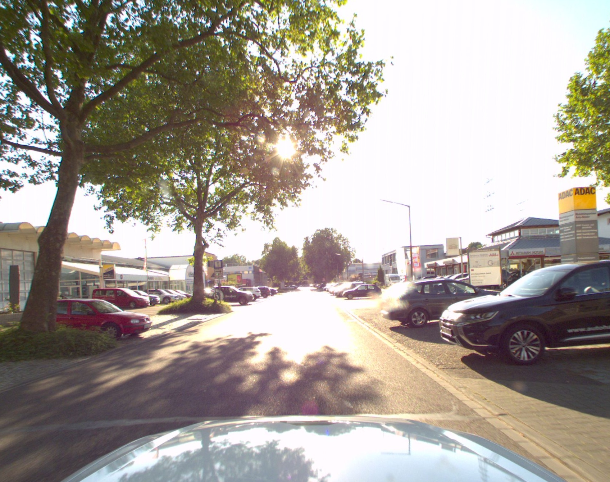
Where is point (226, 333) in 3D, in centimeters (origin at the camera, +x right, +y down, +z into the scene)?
(-280, 326, 1198)

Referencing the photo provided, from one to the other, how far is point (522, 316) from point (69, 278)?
43.7 metres

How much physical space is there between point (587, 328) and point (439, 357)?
244cm

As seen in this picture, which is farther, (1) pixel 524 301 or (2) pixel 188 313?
(2) pixel 188 313

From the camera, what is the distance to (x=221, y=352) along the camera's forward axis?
8041 mm

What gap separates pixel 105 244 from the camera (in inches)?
1242

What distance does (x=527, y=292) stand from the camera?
6.25 meters

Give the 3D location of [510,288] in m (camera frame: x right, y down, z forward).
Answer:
(4.22, 0.98, 7.17)

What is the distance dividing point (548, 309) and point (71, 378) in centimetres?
870

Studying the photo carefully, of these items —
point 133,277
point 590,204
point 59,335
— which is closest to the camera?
point 59,335

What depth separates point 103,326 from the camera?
1166cm

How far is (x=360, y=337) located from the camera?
10.2 meters

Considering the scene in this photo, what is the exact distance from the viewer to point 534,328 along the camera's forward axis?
19.3 ft

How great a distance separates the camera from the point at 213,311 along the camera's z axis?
22614mm

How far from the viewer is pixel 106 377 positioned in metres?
6.27

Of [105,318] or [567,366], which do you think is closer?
[567,366]

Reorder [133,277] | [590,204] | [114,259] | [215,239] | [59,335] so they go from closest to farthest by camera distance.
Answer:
1. [59,335]
2. [590,204]
3. [215,239]
4. [133,277]
5. [114,259]

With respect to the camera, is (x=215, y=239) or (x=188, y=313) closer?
(x=188, y=313)

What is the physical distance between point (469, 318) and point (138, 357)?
7.55m

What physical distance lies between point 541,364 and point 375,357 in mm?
2962

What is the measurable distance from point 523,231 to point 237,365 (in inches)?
1627

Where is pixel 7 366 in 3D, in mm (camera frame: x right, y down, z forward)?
(-6648, 2769, 7440)

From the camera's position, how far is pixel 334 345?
877cm
